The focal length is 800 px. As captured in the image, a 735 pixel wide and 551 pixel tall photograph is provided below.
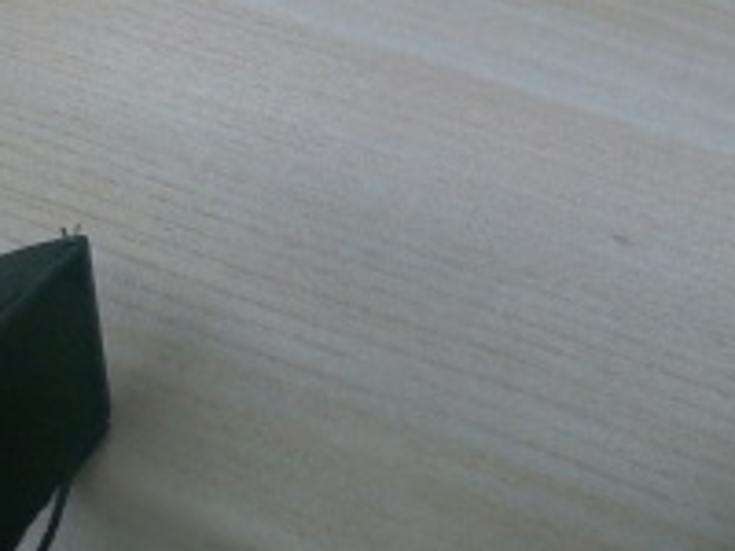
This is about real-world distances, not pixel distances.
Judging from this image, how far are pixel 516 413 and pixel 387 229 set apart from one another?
3.0 cm

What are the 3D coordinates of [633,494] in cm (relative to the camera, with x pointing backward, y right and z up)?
(-9.4, 3.2, -2.6)

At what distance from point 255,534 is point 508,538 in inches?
1.15

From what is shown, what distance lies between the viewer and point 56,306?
0.074 meters

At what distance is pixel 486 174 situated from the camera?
11.2 centimetres

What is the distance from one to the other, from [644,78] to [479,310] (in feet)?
0.149

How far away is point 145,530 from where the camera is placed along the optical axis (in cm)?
9.6

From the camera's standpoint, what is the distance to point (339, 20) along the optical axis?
123 mm

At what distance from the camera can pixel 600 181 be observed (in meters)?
0.110

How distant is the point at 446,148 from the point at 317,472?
48 millimetres

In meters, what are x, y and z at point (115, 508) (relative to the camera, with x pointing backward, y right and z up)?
(-0.097, -0.029, -0.027)

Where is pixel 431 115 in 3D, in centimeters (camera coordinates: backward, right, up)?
(-11.6, 1.0, 2.4)

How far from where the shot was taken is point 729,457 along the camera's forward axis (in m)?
0.095

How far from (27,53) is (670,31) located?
0.327ft

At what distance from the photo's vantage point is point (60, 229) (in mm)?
111

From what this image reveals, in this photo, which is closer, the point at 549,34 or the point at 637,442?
the point at 637,442

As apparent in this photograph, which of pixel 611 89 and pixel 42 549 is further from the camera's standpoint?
pixel 611 89

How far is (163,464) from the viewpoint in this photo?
3.89 inches

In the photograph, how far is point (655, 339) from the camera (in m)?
0.101

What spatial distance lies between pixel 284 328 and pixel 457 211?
28 mm
